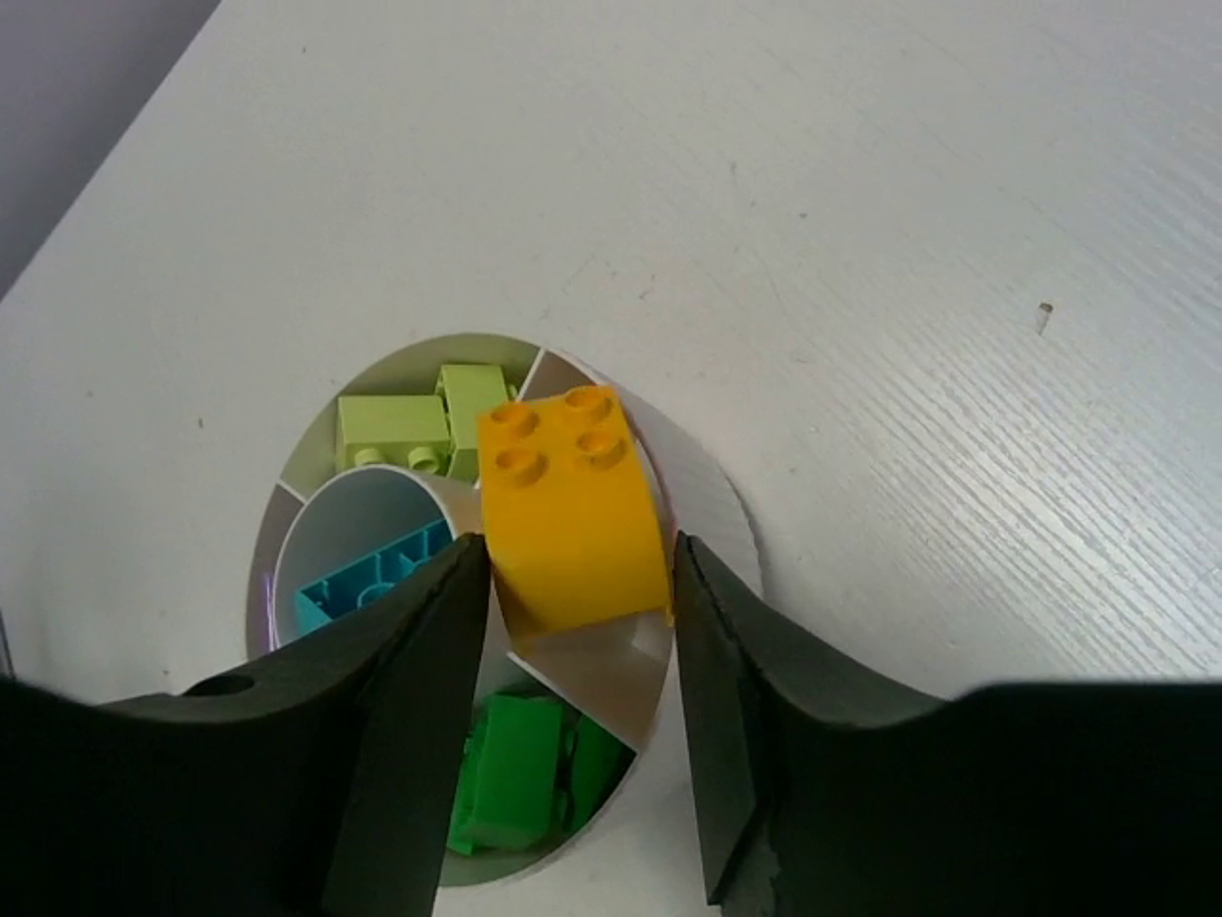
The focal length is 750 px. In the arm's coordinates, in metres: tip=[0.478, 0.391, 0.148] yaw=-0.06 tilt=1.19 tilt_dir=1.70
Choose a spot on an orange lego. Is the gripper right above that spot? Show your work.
Orange lego: pixel (569, 516)
Going straight down, the gripper lands at: (579, 553)
Offset right in the picture ≈ 0.004 m
Offset up in the picture ≈ 0.005 m
Picture right, in the arm's axes = (cos(yaw), sin(yaw)) = (cos(-0.06), sin(-0.06)) = (0.998, -0.060)
Picture up, in the arm's axes = (-sin(yaw), cos(yaw)) = (0.060, 0.998)
Move = offset right * picture right + offset up * picture up = 0.004 * (0.998, -0.060) + 0.005 * (0.060, 0.998) = (0.004, 0.005) m
New position = tip + move = (0.478, 0.391) + (0.004, 0.005) = (0.482, 0.396) m
Distance to move = sqrt(0.004^2 + 0.005^2) = 0.006 m
Lined up (within 0.02 m)? 0.006 < 0.02, so yes
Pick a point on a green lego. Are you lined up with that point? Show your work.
Green lego: pixel (401, 430)
Going straight down, the gripper lands at: (579, 553)
Offset right in the picture ≈ -0.082 m
Offset up in the picture ≈ 0.047 m
Picture right, in the arm's axes = (cos(yaw), sin(yaw)) = (cos(-0.06), sin(-0.06)) = (0.998, -0.060)
Picture up, in the arm's axes = (-sin(yaw), cos(yaw)) = (0.060, 0.998)
Move = offset right * picture right + offset up * picture up = -0.082 * (0.998, -0.060) + 0.047 * (0.060, 0.998) = (-0.079, 0.052) m
New position = tip + move = (0.478, 0.391) + (-0.079, 0.052) = (0.399, 0.443) m
Distance to move = sqrt((-0.079)^2 + 0.052^2) = 0.095 m
Lined up (within 0.02 m)? 0.095 >= 0.02, so no
